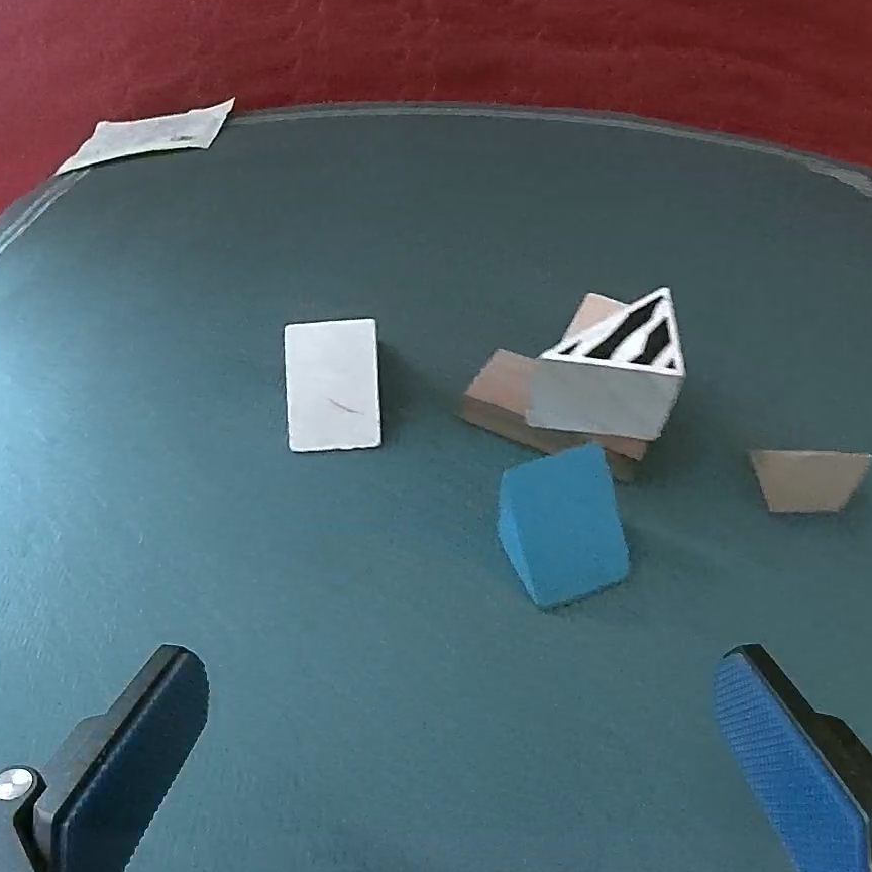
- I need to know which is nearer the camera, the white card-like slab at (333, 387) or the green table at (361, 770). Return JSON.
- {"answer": "green table"}
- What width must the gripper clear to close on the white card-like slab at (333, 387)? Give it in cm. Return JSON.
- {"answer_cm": 3.6}
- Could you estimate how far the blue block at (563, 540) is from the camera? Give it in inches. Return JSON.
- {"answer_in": 7.1}
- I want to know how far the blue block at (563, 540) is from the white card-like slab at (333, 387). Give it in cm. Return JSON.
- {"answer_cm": 10.4}
